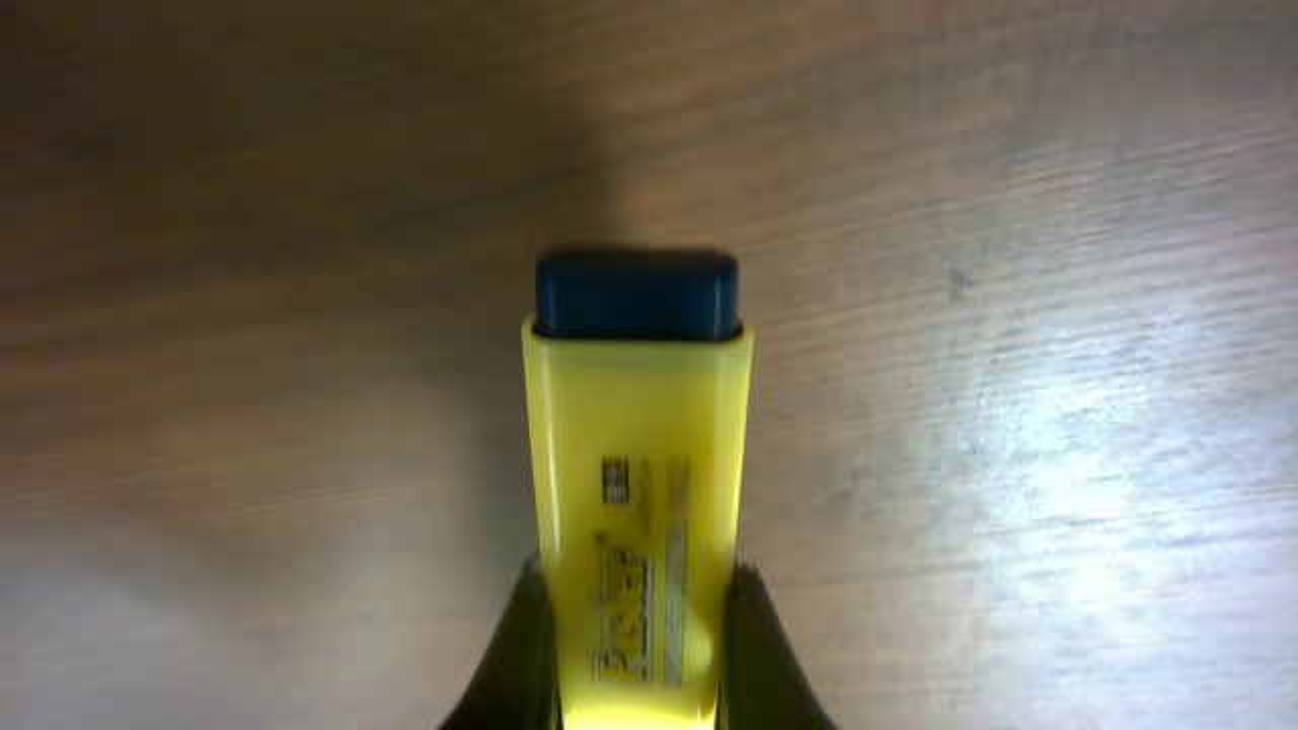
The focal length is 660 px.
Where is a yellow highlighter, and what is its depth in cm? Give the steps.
Location: (637, 341)
Opposite edges: (536, 489), (739, 489)
Apparent size = 739 - 536 = 203 px
Actual size: about 2.4 cm
Distance from the camera = focal length * actual size / apparent size = 660 * 2.4 / 203 = 7.8 cm
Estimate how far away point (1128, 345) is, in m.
0.109
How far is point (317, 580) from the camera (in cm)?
15.5
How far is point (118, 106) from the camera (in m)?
0.115
